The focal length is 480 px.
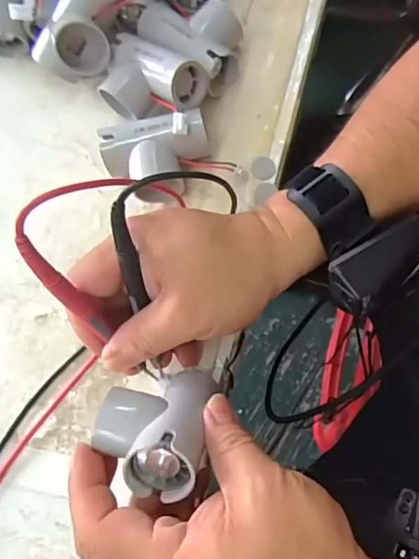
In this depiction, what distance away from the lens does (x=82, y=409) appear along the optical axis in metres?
0.33

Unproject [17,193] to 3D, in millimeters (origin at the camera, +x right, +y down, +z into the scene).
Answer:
(-135, -63, 393)

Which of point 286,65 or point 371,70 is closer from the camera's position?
point 286,65

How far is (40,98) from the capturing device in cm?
41.1

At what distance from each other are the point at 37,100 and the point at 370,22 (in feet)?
3.12

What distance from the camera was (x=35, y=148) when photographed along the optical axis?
15.72 inches

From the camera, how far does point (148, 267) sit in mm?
263

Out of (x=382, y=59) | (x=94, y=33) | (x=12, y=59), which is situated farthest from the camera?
(x=382, y=59)

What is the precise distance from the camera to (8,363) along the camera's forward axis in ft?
1.16

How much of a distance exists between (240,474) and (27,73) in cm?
35.7

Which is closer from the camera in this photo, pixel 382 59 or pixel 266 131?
pixel 266 131

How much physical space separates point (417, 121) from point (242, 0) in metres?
0.22

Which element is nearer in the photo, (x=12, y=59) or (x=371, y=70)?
(x=12, y=59)

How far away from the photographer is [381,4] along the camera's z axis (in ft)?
3.65

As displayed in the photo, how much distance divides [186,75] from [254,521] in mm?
290

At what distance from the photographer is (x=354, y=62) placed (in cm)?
107.8

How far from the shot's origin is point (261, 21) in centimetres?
39.4

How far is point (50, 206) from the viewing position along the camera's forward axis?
1.247 feet

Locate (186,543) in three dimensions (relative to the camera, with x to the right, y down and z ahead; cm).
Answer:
(-0.7, 11.6, 21.4)

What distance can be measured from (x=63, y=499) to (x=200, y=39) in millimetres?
325

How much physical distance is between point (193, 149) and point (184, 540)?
0.25m

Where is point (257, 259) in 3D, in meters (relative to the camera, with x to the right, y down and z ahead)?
(0.029, -0.011, 0.263)

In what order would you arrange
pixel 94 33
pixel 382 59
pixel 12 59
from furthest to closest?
pixel 382 59 > pixel 12 59 > pixel 94 33
